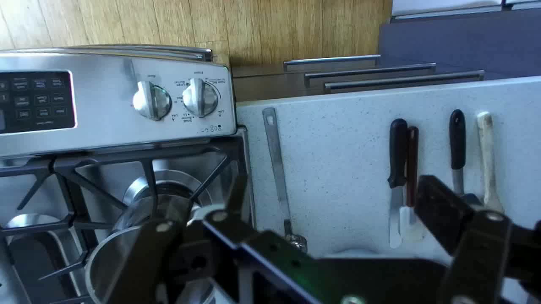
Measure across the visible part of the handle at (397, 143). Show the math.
Physical size ≈ 13.0 cm
Endpoints: (396, 186), (399, 118)
Size in the image = √((399 - 396)² + (186 - 118)²) = 68 px
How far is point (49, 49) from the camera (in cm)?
48.0
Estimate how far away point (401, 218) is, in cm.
61.5
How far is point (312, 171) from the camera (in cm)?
55.6
